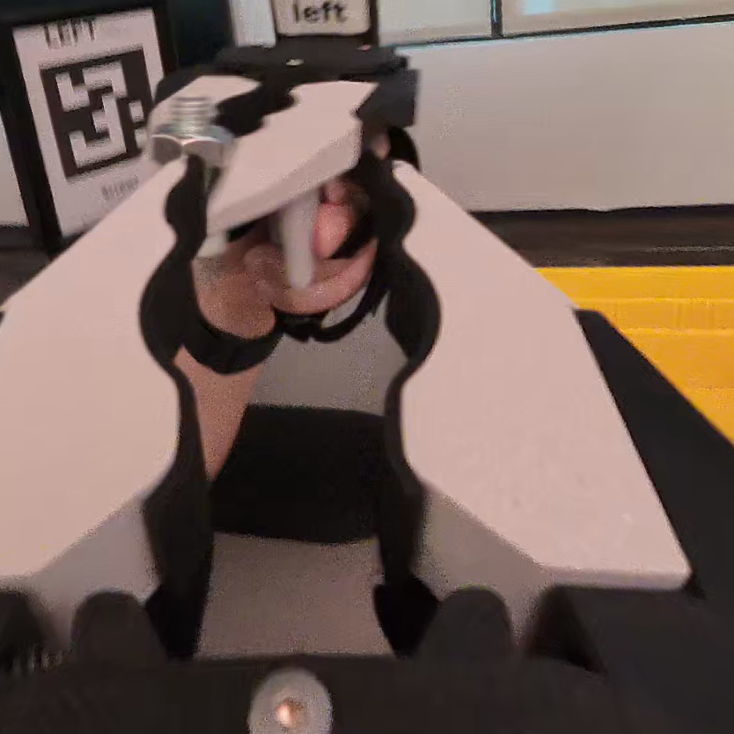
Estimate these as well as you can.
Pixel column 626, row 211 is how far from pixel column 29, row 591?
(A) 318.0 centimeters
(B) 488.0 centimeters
(A)
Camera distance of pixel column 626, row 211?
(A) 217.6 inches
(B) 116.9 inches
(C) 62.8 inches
(B)
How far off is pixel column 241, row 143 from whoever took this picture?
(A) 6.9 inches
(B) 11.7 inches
(A)
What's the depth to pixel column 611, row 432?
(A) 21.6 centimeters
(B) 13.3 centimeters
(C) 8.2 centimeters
(C)
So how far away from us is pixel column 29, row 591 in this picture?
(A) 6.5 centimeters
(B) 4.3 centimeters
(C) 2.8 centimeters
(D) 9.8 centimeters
(A)
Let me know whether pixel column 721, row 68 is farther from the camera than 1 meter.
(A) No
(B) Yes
(B)
